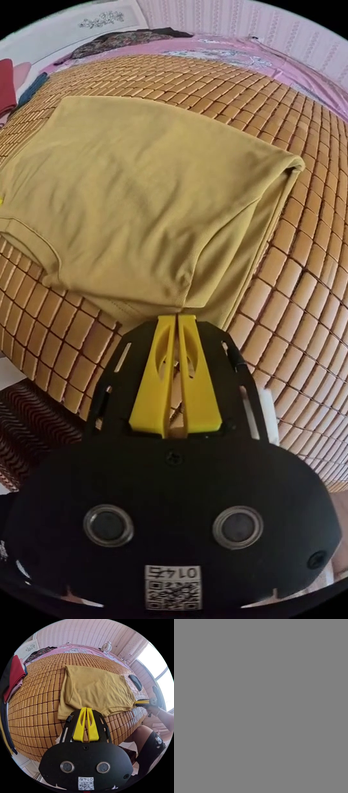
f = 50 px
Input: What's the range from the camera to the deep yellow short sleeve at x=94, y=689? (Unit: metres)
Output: I'd say 0.282 metres.
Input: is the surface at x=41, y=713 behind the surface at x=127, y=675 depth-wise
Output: No.
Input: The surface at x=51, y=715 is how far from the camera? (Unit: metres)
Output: The surface at x=51, y=715 sits about 0.186 metres away.
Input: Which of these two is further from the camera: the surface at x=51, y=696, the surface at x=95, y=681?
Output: Farther: the surface at x=95, y=681
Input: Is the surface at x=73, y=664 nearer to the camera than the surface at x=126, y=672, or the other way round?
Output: Closer: the surface at x=73, y=664
